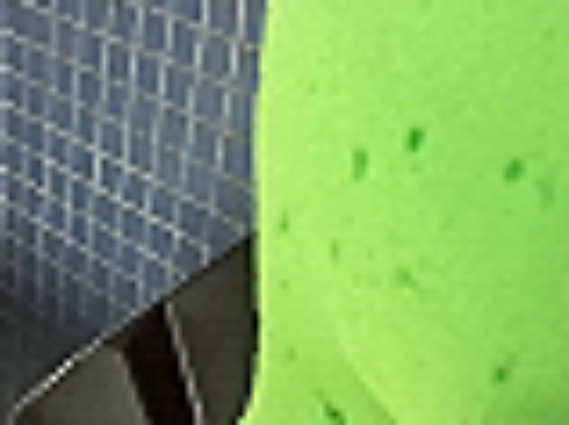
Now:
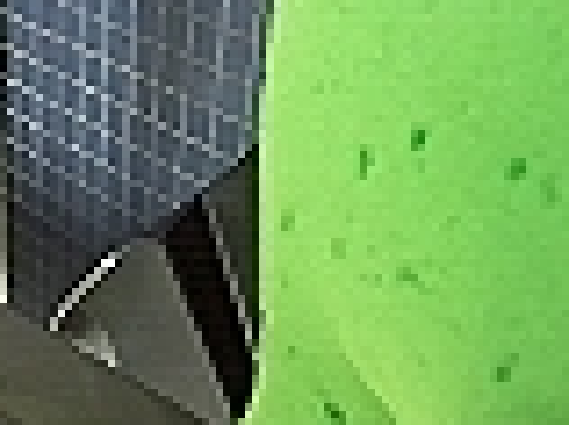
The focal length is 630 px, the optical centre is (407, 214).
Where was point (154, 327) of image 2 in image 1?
out of view
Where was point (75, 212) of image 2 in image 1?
[36, 283]
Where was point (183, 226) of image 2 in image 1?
[141, 333]
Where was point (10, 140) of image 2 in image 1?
out of view
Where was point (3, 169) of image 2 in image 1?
out of view
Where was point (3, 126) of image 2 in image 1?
out of view
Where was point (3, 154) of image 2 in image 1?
out of view
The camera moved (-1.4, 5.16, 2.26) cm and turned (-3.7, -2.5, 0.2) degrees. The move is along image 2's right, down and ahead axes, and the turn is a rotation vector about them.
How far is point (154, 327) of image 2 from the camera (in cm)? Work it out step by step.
Match in image 1: out of view, so can't triangulate
Depth ≈ 48.7 cm
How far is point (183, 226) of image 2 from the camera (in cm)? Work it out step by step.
Match in image 1: (141, 333)
Lens distortion: small
Corrected for the turn = (141, 333) rotated by (3.7, 2.5, -0.2) degrees = (176, 291)
Disparity in y = 291 − 226 = 65 px
Pixels from centre = 291 − 214 = 77 px
Depth = (focal length × move down − pixels from centre × move ahead) / disparity = (630 × 5.16 − 77 × 2.26) / 65 = (3250.8 − 174.02) / 65 = 3076.78 / 65 = 47.3 cm
